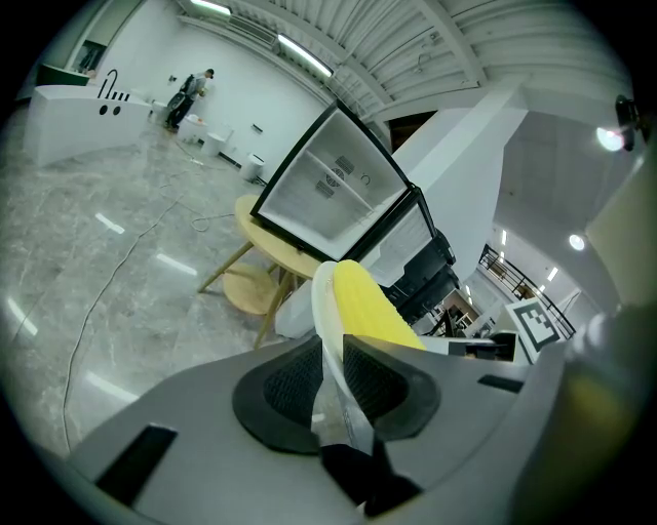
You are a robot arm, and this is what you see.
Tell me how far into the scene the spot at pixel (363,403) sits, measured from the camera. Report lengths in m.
0.083 m
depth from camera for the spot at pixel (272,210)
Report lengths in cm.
55.7 cm
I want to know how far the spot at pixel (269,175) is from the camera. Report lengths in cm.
318.6 cm
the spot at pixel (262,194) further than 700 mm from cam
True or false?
false
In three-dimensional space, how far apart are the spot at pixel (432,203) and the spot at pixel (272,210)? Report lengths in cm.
77.9 cm
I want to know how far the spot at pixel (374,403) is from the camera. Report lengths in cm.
7.2 cm
